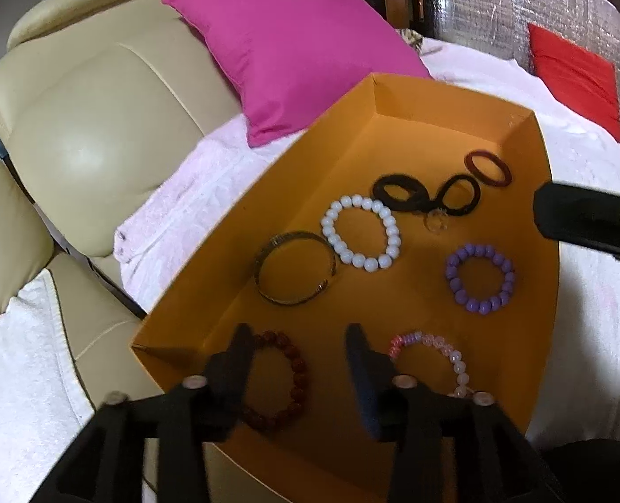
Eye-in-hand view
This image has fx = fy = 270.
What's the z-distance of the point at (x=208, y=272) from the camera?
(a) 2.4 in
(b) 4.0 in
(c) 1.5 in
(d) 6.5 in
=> (d) 6.5 in
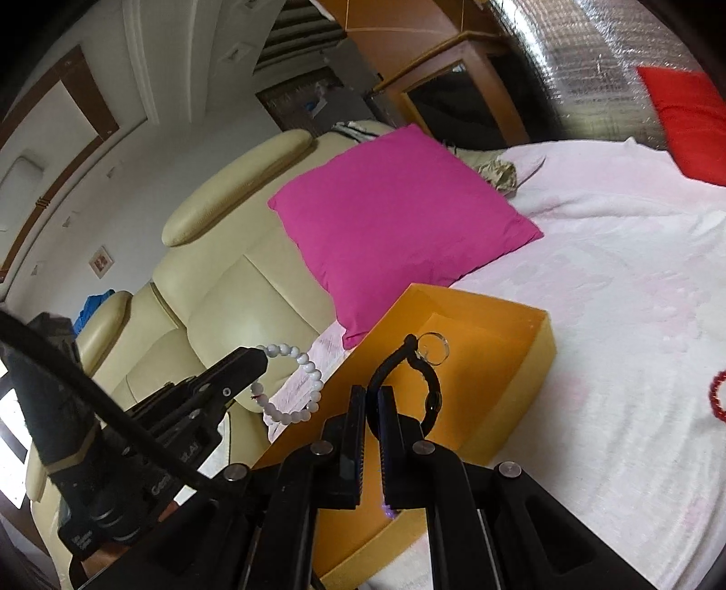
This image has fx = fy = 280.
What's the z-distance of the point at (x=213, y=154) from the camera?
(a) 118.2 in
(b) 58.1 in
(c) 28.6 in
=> (a) 118.2 in
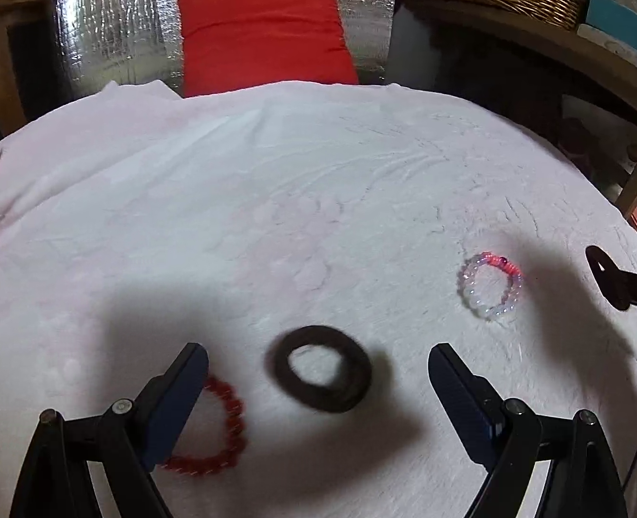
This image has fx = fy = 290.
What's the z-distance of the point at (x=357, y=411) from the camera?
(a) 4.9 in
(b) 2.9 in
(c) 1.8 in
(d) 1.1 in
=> (a) 4.9 in
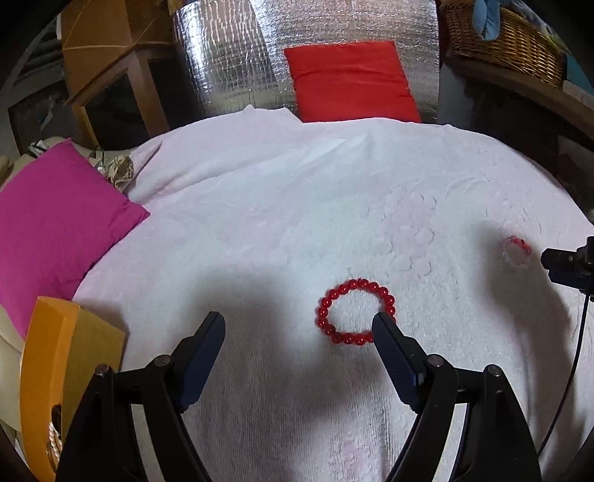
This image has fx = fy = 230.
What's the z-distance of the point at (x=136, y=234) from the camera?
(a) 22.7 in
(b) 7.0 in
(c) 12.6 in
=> (c) 12.6 in
